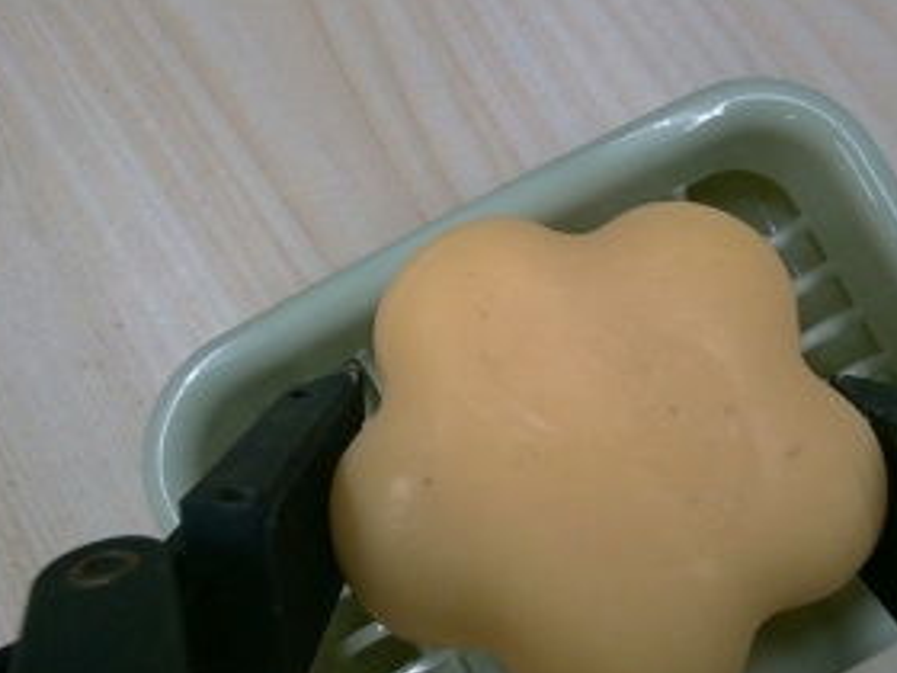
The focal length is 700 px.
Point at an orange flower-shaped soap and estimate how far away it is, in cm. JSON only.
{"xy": [610, 482], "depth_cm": 7.1}
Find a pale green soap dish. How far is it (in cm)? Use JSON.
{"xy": [754, 149], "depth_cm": 11.4}
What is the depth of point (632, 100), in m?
0.141
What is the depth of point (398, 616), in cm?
7.3
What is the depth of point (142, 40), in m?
0.144
